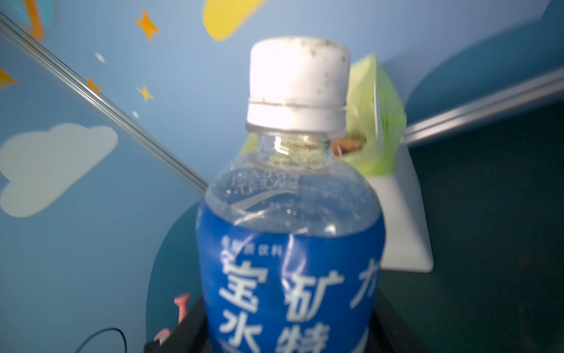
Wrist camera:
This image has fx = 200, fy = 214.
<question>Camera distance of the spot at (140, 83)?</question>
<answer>About 0.58 m</answer>
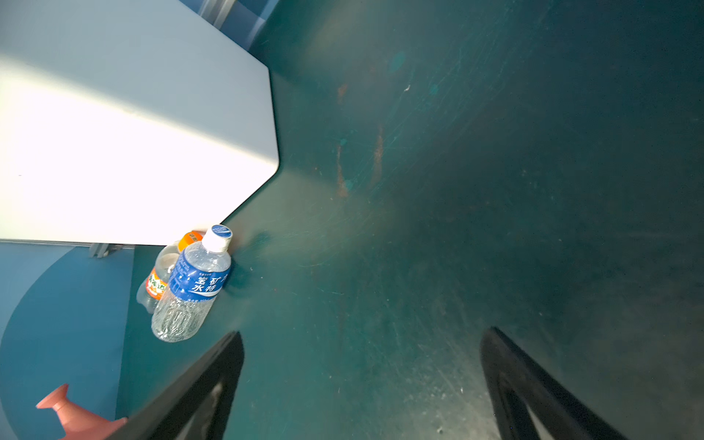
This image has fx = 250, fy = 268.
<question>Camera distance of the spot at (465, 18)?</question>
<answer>About 0.19 m</answer>
